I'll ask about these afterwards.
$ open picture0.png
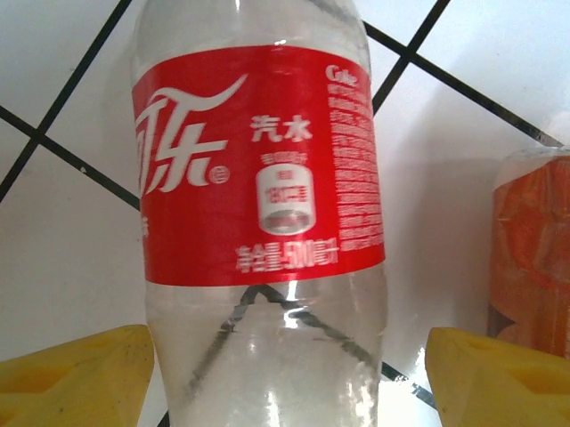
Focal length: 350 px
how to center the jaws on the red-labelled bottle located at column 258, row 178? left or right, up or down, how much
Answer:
6 millimeters to the left, 49 millimeters up
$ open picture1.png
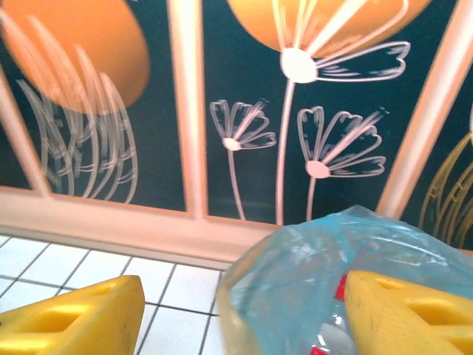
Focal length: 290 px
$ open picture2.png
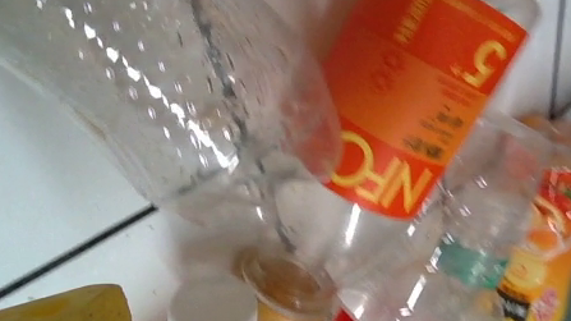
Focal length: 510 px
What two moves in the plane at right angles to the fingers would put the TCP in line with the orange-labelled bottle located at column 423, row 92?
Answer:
21 millimeters to the right, 12 millimeters up
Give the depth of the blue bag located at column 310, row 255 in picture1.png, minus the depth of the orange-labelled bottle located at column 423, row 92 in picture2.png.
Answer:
131 millimeters
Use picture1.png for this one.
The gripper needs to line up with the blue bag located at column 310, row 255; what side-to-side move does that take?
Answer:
71 millimeters to the right
